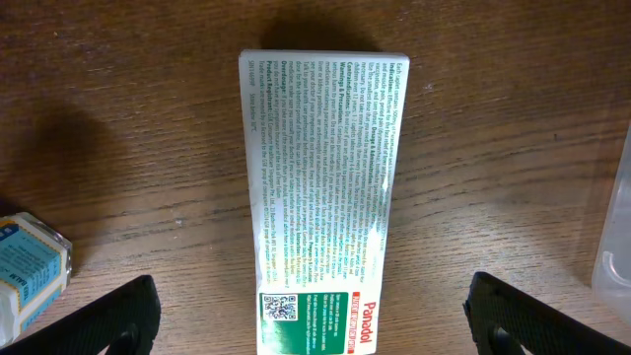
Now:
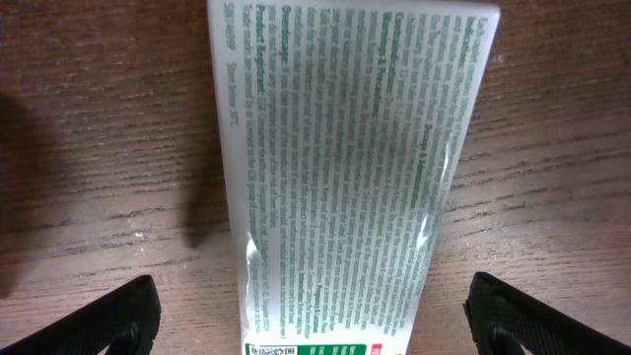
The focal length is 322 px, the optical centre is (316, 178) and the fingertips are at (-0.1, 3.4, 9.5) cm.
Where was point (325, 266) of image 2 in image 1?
[314, 226]
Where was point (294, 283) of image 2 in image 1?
[293, 240]
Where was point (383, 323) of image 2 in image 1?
[358, 273]
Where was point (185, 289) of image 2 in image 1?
[211, 267]
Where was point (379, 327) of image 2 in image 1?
[356, 277]
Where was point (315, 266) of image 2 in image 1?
[308, 227]
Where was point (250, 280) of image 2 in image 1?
[263, 238]
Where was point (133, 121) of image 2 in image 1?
[180, 136]
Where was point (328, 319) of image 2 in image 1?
[319, 270]
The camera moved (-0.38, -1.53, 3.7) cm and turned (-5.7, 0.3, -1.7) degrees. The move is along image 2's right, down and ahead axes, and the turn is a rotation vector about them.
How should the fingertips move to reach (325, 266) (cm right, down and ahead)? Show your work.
Same point in image 1: (314, 226)
Lens distortion: small
Without the rotation = (314, 226) rotated by (5.7, -0.3, 1.7) degrees = (311, 194)
Parallax in y = 194 - 266 = -72 px
Pixels from centre = 194 - 178 = 16 px
Depth = (focal length * move down - pixels from centre * move ahead) / parallax = (322 * (-1.53) - 16 * 3.7) / (-72) = (-492.66 - 59.2) / (-72) = -551.86 / (-72) = 7.7 cm
Right of the camera = (x - centre x) * depth / focal length = (325 - 316) * 7.7 / 322 = 0.2 cm
Down from the camera = (y - centre y) * depth / focal length = (266 - 178) * 7.7 / 322 = 2.1 cm
From the fingertips = (right, down, depth) - fingertips = (0.2, 2.1, 7.7) - (-0.1, 3.4, 9.5) = (0.3, -1.3, -1.8) cm
Between the fingers? no
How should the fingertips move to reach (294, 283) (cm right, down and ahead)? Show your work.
Same point in image 1: (293, 240)
Lens distortion: small
Without the rotation = (293, 240) rotated by (5.7, -0.3, 1.7) degrees = (290, 207)
Parallax in y = 207 - 283 = -76 px
Pixels from centre = 207 - 178 = 29 px
Depth = (focal length * move down - pixels from centre * move ahead) / parallax = (322 * (-1.53) - 29 * 3.7) / (-76) = (-492.66 - 107.3) / (-76) = -599.96 / (-76) = 7.9 cm
Right of the camera = (x - centre x) * depth / focal length = (294 - 316) * 7.9 / 322 = -0.5 cm
Down from the camera = (y - centre y) * depth / focal length = (283 - 178) * 7.9 / 322 = 2.6 cm
From the fingertips = (right, down, depth) - fingertips = (-0.5, 2.6, 7.9) - (-0.1, 3.4, 9.5) = (-0.4, -0.8, -1.6) cm
Between the fingers? maybe
